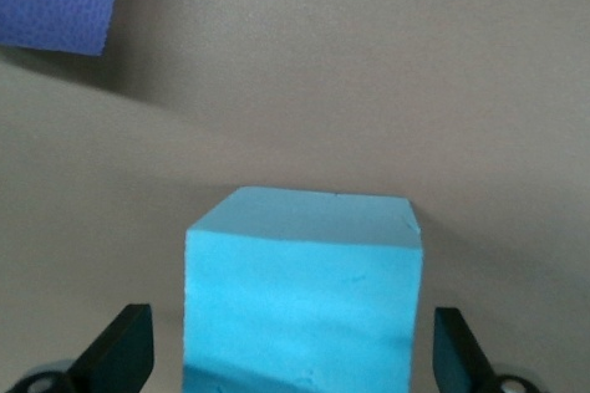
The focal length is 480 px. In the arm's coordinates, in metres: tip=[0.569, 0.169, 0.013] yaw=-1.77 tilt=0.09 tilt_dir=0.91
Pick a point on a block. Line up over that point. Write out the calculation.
Block: at (303, 280)
Spot straight below the gripper: (297, 317)
Gap right in the image ~ 0.008 m
Gap up in the image ~ 0.028 m
Image right, in the arm's axes = (cos(yaw), sin(yaw)) = (cos(-1.77), sin(-1.77)) = (-0.198, -0.980)
Image up, in the arm's axes = (-sin(yaw), cos(yaw)) = (0.980, -0.198)
Move = gap right * image right + gap up * image up = 0.008 * (-0.198, -0.980) + 0.028 * (0.980, -0.198) = (0.026, -0.013) m
Goal = tip + move = (0.569, 0.169) + (0.026, -0.013) = (0.595, 0.156) m
Distance to move = sqrt(0.026**2 + (-0.013)**2) = 0.029 m
Already lined up (within 0.02 m)? 0.029 >= 0.02, so no
